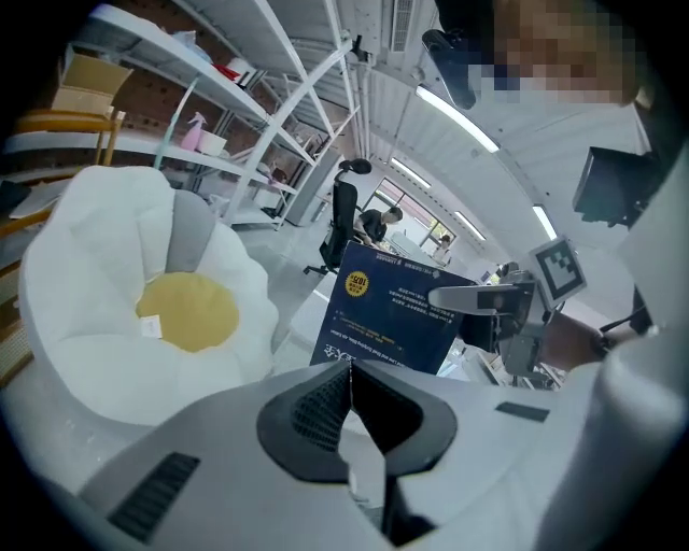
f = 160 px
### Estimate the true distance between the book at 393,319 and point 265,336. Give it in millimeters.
551

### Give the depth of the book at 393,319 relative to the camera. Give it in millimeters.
200

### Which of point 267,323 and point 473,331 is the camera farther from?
point 267,323

